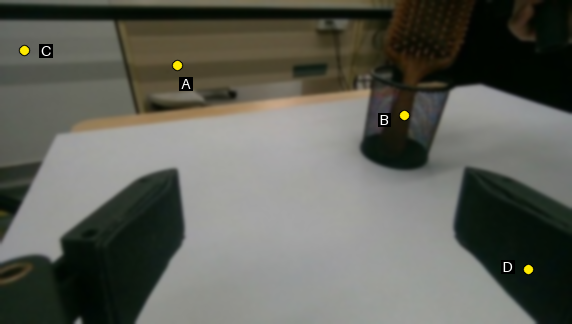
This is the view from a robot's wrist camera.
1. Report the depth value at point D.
6.8 cm
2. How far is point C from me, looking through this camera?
106.8 cm
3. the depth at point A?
134.6 cm
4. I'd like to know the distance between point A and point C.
53.6 cm
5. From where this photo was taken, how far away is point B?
30.9 cm
